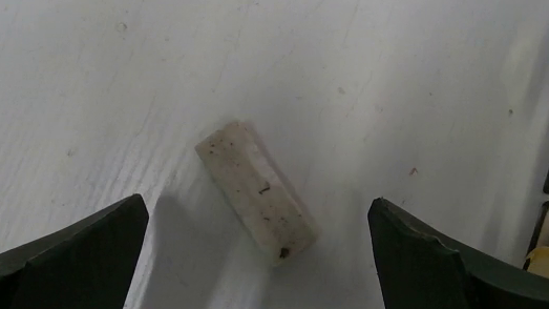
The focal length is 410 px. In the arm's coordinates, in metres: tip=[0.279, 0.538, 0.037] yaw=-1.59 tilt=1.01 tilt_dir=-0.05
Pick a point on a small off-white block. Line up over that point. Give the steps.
Small off-white block: at (279, 224)
Spot straight below the gripper: (257, 207)
Gap right in the picture ≈ 0.008 m
Gap up in the picture ≈ -0.006 m
Picture right, in the arm's axes = (cos(yaw), sin(yaw)) = (cos(-1.59), sin(-1.59)) = (-0.019, -1.000)
Picture up, in the arm's axes = (-sin(yaw), cos(yaw)) = (1.000, -0.019)
Move = gap right × picture right + gap up × picture up = 0.008 × (-0.019, -1.000) + (-0.006) × (1.000, -0.019) = (-0.006, -0.008) m
Target = tip + move = (0.279, 0.538) + (-0.006, -0.008) = (0.273, 0.530) m
Length of the move = √((-0.006)² + (-0.008)²) = 0.010 m
Lined up already (within 0.02 m)? 0.010 < 0.02, so yes
